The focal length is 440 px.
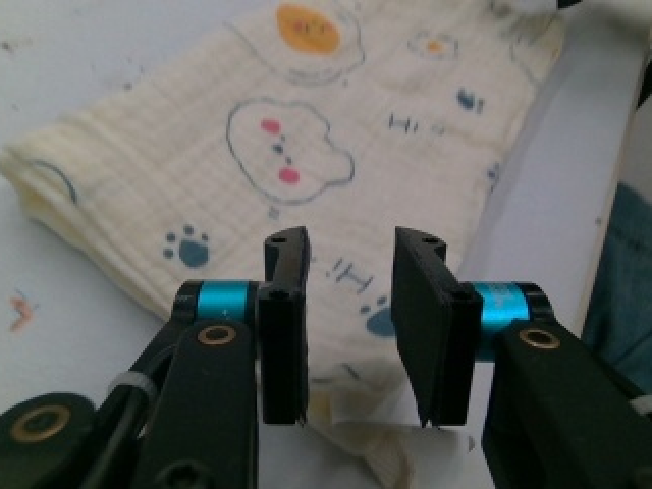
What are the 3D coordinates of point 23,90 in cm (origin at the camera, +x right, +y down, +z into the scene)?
(-12.6, -6.4, 17.8)

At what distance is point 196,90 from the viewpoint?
0.199 meters

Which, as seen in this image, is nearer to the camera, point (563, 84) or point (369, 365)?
point (369, 365)

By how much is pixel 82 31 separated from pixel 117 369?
0.571ft

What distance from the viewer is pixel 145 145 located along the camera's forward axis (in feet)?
0.567

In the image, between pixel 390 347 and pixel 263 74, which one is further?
pixel 263 74

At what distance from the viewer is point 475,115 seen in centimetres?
23.5

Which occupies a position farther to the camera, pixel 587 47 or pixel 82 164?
pixel 587 47

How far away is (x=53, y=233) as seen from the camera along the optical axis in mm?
142

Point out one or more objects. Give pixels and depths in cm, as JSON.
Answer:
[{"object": "folded muslin cloth", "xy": [284, 153], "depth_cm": 18.7}]

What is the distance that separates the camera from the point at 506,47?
287 mm

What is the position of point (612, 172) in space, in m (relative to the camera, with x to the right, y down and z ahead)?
(0.147, -0.037, 0.232)

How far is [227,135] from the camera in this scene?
0.612ft

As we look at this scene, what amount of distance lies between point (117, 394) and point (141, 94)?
0.163 m

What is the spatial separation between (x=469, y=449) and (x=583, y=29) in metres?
0.330

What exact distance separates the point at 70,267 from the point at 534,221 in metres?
0.183

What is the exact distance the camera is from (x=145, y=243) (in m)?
0.147

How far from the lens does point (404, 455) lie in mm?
126
